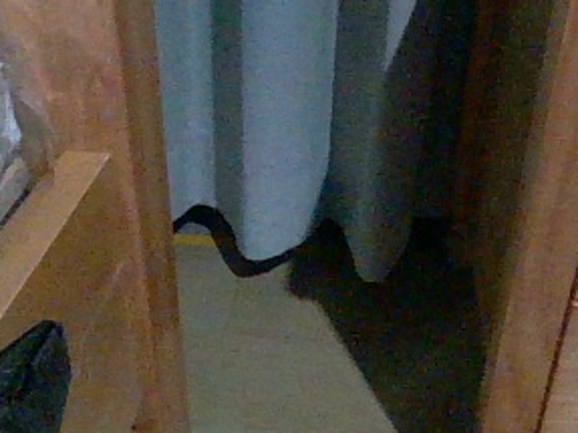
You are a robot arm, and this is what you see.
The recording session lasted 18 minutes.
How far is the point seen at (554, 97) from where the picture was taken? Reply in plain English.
The point seen at (554, 97) is at a depth of 41.3 cm.
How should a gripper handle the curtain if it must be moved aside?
It should grasp a fold gently and draw it sideways without pulling sharply downward.
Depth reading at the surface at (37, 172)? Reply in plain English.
The distance between the lens and the surface at (37, 172) is 34.5 cm.
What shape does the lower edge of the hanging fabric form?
The lower edge forms a wavy, curving line.
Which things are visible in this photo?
Curtain, wooden furniture, floor, dark object
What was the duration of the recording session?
18 minutes
